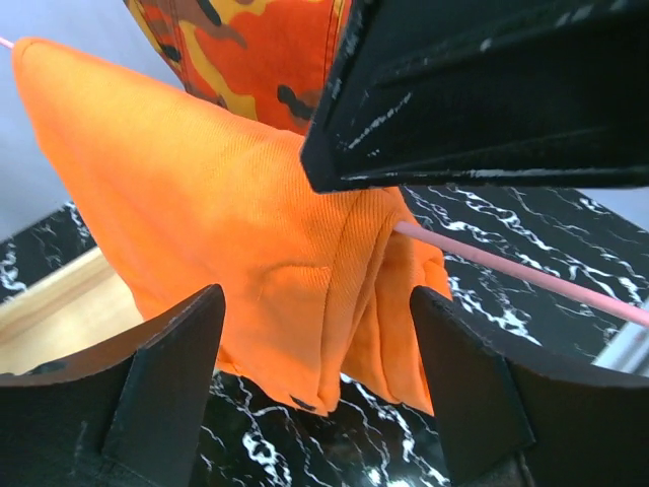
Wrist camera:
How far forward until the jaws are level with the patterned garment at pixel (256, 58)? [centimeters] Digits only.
25.8
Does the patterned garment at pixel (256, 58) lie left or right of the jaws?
left
